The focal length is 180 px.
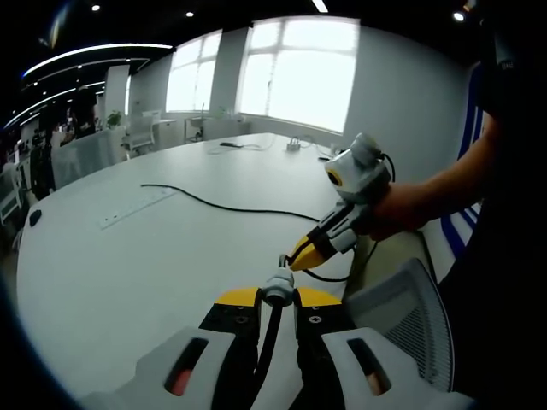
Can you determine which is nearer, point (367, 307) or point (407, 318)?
point (407, 318)

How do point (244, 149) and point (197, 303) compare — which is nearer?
point (197, 303)

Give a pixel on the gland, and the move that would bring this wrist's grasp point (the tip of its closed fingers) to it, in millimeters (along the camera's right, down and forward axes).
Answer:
(278,286), offset (-2, -6, -3)

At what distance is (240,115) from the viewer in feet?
9.317

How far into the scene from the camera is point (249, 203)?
571 mm

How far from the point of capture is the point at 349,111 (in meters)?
2.014

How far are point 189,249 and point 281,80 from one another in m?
2.863

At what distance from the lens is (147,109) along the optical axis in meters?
4.070

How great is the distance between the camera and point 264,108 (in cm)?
264.1

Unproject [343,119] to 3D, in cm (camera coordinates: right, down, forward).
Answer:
(91.6, -121.0, 215.1)

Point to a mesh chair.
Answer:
(410,317)

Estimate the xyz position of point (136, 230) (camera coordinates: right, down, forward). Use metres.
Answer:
(-0.364, 0.059, 0.365)

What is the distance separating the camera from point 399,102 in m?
1.608

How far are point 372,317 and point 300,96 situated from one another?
2770 millimetres

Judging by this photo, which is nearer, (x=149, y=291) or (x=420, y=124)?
(x=149, y=291)

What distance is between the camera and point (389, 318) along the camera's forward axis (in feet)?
0.640

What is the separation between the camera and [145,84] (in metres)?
3.758

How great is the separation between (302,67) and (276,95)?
626 millimetres

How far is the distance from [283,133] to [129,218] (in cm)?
256.5
